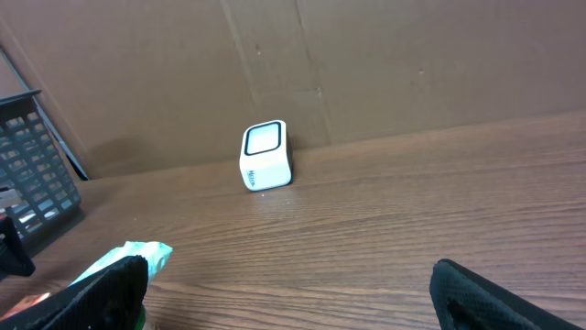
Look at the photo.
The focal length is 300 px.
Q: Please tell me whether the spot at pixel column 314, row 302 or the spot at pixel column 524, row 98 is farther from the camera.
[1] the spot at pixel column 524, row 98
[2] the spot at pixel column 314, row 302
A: [1]
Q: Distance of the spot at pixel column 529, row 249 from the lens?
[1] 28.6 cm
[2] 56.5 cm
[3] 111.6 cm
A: [1]
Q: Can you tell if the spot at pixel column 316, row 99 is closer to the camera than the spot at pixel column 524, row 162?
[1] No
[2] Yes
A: [1]
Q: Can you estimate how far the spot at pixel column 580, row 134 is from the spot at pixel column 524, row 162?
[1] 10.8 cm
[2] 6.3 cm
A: [1]
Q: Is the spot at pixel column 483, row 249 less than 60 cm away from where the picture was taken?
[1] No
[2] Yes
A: [2]
